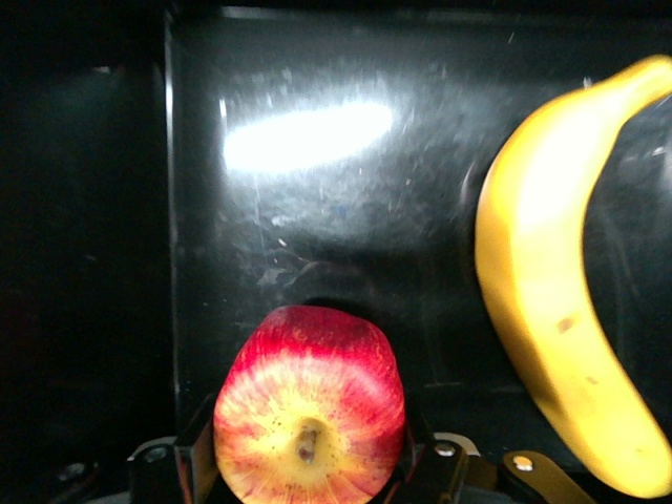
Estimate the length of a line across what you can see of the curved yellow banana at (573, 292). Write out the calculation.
Actual size ≈ 15.7 cm
Endpoints: (573, 91), (573, 452)
Apparent size = 452 - 91 = 361 px
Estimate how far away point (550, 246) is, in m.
0.158
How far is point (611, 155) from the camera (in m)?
0.183
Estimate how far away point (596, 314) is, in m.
0.194
